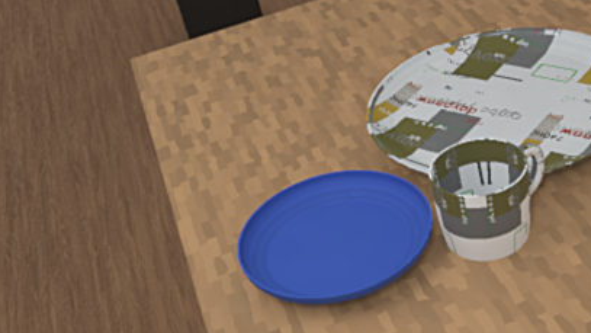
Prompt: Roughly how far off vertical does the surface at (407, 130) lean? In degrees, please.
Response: 90

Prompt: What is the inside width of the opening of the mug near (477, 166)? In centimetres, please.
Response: 7.3

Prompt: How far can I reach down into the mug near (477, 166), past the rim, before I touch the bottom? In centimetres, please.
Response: 6.4

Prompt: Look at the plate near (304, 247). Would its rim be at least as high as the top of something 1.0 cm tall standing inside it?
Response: yes

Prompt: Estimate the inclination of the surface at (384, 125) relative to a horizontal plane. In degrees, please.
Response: 24

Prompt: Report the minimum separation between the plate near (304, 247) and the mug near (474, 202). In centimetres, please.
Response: 0.6

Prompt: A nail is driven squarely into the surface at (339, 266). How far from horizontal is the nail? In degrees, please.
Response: 90

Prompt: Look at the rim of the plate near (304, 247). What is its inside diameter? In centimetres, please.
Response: 15.8

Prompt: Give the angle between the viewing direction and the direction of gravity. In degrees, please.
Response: 57

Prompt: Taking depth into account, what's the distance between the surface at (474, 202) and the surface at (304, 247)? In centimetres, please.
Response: 16.2

